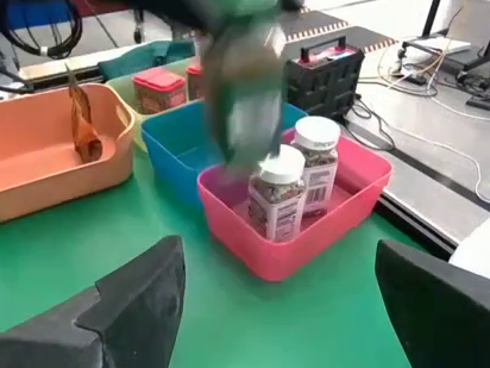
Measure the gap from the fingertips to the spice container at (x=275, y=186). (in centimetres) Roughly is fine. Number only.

24

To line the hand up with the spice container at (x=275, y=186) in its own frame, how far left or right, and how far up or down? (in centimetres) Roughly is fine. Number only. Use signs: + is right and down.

(1, 7)

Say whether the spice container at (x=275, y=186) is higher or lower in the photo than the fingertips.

higher

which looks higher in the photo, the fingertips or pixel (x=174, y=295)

the fingertips

